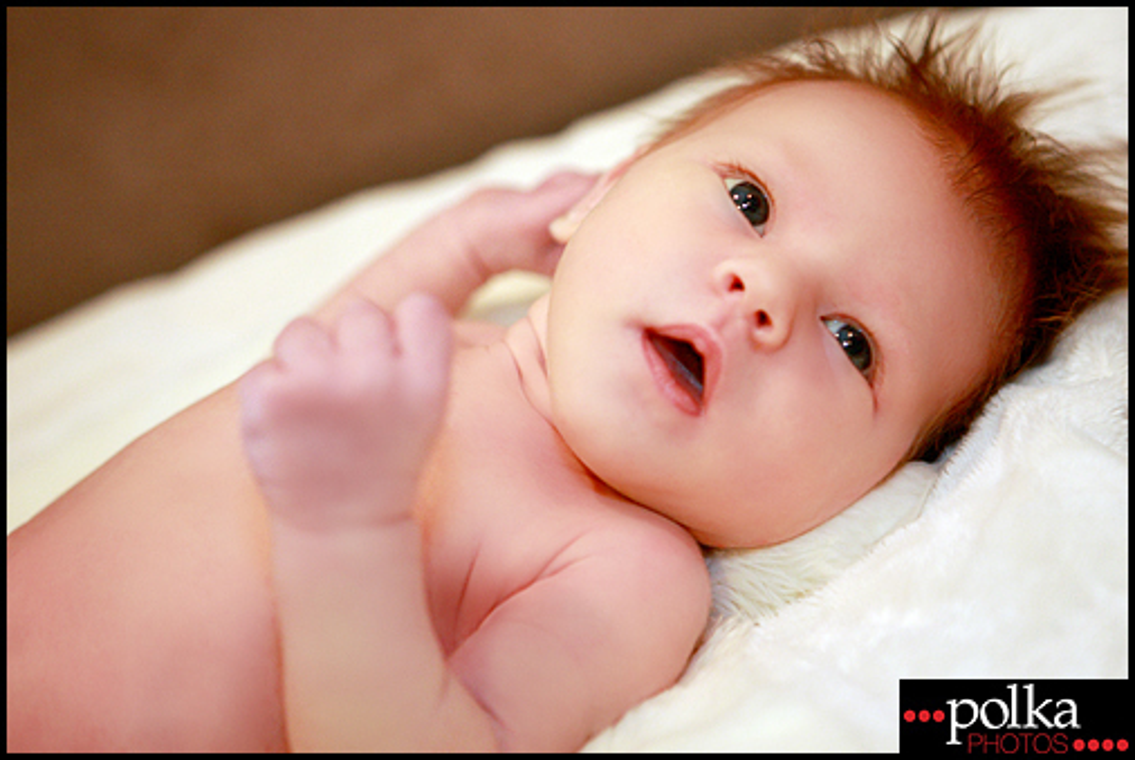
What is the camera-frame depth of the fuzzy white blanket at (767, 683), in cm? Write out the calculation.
Edges: (21, 452), (1121, 107)
Actual span parallel to the image plane ≈ 27.6 cm
Apparent span = sqrt((1121 - 21)^2 + (452 - 107)^2) = 1153 px
Focal length ≈ 1620 px
Distance from the camera = focal length * actual span / apparent span = 1620 * 27.6 / 1153 = 38.8 cm
